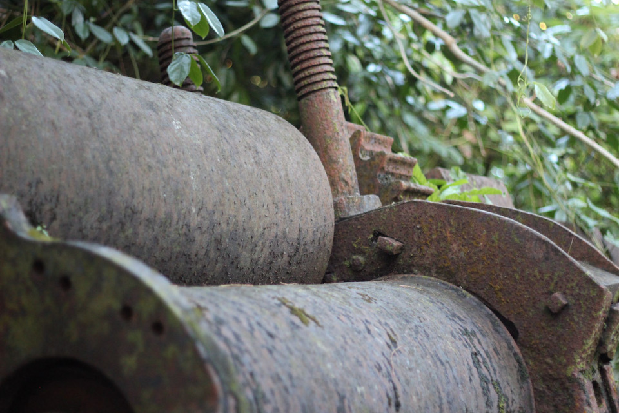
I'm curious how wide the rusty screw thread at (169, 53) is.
The true width of the rusty screw thread at (169, 53) is 0.08 m.

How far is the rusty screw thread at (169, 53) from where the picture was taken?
Seen from the camera, the rusty screw thread at (169, 53) lies at a depth of 1.75 m.

